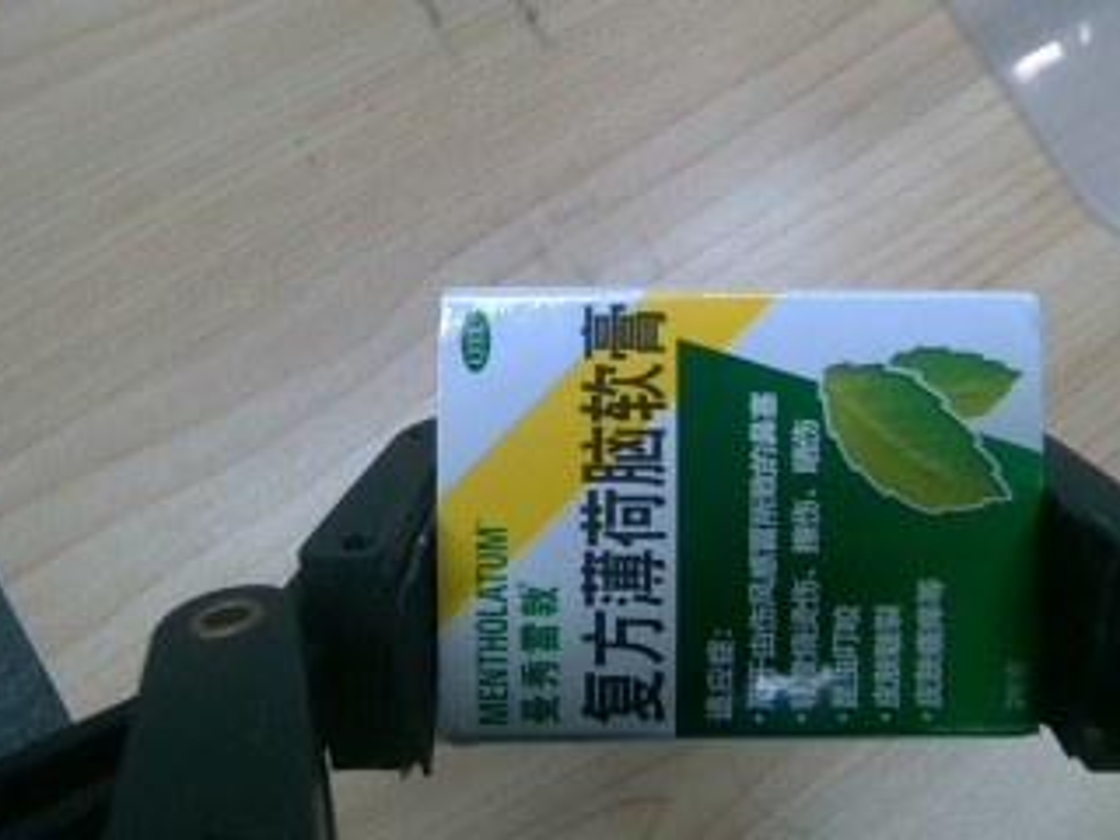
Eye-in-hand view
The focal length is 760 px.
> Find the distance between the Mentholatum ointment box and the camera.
Roughly 7.6 cm
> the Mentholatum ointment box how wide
Roughly 6.1 cm
